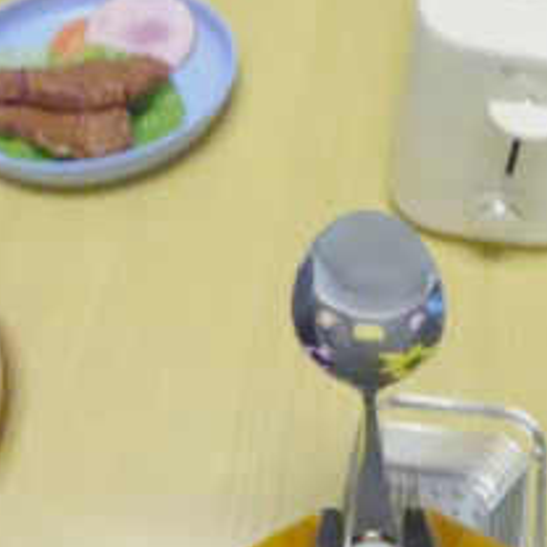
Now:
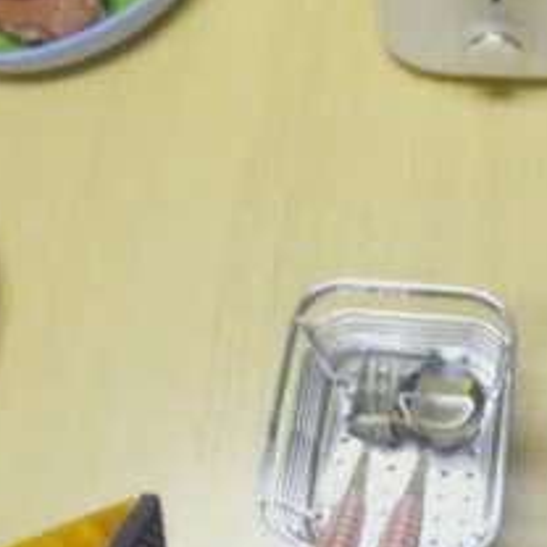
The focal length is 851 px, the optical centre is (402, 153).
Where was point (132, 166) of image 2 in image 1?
[151, 286]
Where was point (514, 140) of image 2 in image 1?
[502, 297]
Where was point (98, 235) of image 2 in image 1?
[117, 346]
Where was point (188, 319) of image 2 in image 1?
[206, 430]
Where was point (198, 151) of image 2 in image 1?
[216, 279]
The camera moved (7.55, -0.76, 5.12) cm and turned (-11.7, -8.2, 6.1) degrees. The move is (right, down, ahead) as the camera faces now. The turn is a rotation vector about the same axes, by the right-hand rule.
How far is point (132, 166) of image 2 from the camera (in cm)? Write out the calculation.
Match in image 1: (151, 286)
Lens distortion: too large to triangulate
Estimated depth ≈ 44.4 cm
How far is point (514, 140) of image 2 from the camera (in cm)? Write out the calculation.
Match in image 1: (502, 297)
Lens distortion: too large to triangulate
Estimated depth ≈ 42.9 cm
